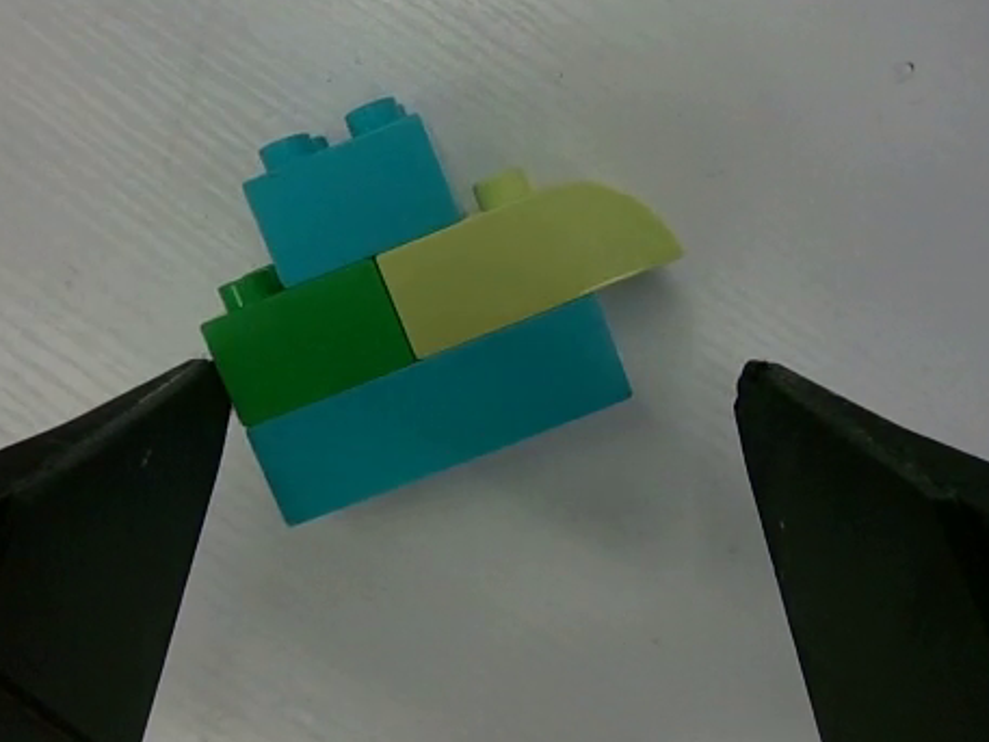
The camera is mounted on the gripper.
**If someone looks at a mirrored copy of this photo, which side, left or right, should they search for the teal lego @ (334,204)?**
Right.

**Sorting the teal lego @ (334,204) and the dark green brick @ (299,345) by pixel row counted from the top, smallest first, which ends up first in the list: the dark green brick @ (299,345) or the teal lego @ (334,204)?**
The teal lego.

